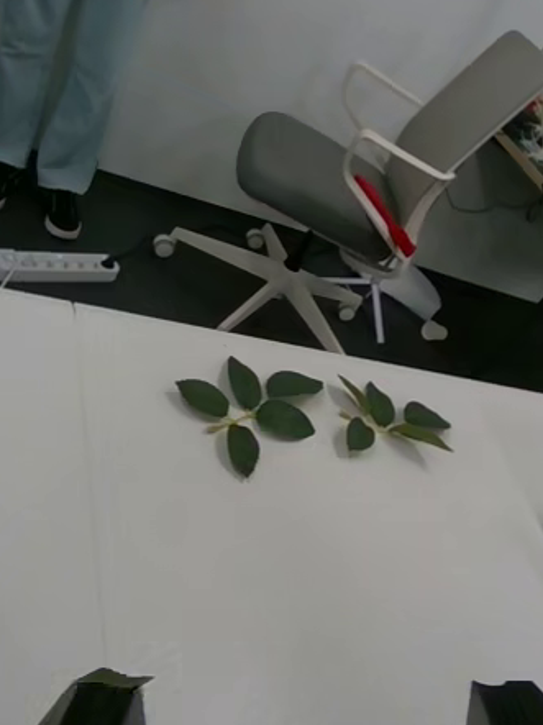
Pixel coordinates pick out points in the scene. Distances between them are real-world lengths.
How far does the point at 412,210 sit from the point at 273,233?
69.0cm

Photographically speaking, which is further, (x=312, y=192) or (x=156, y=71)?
(x=156, y=71)

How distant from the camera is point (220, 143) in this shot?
2.116m

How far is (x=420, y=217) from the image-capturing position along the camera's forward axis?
157.0 centimetres

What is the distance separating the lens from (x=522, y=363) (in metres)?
2.615

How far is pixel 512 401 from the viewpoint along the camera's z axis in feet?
2.504

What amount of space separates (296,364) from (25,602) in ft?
1.076

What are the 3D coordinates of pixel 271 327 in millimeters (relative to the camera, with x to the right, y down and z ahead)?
(2, -106, 1959)

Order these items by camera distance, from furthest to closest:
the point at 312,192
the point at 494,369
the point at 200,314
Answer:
1. the point at 494,369
2. the point at 200,314
3. the point at 312,192

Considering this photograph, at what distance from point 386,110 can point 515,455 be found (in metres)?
1.691

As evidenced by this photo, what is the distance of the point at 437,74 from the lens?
209.9 cm

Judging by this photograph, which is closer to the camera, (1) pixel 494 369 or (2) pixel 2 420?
(2) pixel 2 420

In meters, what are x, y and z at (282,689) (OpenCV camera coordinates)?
(0.007, 0.194, 0.374)

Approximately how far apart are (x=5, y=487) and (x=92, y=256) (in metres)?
1.426

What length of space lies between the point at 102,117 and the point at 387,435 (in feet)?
4.725

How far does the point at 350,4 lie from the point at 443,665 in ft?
6.286

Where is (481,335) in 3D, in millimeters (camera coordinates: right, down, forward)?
(874, -113, 2634)

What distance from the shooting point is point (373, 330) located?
223.8 centimetres

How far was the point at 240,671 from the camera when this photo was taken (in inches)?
14.61

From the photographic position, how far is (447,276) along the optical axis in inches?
112.21

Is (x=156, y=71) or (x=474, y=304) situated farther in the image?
(x=474, y=304)

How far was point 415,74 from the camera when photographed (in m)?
2.084

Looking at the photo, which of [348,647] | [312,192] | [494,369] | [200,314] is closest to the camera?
[348,647]
